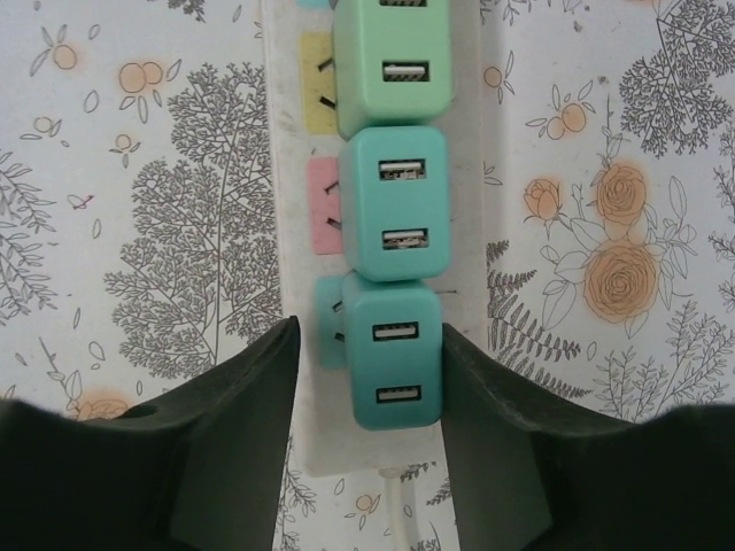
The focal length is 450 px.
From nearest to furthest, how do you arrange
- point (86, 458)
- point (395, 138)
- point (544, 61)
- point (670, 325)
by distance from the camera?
point (86, 458), point (395, 138), point (544, 61), point (670, 325)

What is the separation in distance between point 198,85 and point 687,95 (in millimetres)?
220

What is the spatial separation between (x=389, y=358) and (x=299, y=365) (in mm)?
46

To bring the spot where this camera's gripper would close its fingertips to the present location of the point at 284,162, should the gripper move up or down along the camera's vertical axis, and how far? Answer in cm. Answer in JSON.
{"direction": "up", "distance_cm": 5.7}

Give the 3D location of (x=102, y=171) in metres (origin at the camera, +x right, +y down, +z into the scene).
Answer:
(-0.104, -0.040, 0.174)

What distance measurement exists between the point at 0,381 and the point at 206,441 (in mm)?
166

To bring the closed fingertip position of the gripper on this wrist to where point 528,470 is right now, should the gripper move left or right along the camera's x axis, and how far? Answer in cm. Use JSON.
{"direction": "right", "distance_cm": 2.3}

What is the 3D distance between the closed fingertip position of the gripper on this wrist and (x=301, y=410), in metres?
0.037

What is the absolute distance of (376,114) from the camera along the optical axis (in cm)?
11.5

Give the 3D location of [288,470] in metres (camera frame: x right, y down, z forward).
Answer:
(-0.036, 0.087, 0.199)

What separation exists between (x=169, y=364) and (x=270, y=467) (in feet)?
0.323

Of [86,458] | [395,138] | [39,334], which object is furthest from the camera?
[39,334]

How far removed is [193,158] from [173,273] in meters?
0.047

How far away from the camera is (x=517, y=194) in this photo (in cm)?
20.2

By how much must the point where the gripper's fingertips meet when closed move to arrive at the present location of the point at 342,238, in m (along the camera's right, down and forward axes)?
(-0.007, -0.031, 0.004)

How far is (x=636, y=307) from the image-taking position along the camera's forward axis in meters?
0.218

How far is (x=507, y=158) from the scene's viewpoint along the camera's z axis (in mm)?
200

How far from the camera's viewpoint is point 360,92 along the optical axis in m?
0.113

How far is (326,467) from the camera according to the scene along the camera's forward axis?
0.534 ft

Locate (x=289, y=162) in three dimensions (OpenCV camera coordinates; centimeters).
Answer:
(-2.7, -3.8, 15.3)

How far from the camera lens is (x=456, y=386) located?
110 millimetres

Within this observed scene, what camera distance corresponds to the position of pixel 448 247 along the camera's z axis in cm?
12.1

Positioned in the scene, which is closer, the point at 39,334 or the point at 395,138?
the point at 395,138

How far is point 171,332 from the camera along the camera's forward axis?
0.185 m

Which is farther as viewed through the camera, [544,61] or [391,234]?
[544,61]
